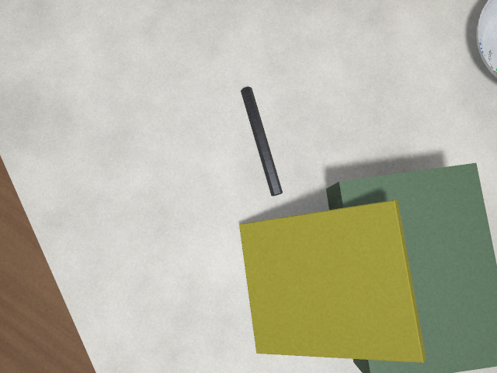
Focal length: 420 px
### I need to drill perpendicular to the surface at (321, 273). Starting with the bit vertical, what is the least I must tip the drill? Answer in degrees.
35°

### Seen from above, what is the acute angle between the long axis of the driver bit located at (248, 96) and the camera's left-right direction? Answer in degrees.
74°

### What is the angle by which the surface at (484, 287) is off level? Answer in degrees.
0°

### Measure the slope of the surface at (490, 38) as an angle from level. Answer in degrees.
0°

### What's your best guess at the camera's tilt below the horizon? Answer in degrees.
84°

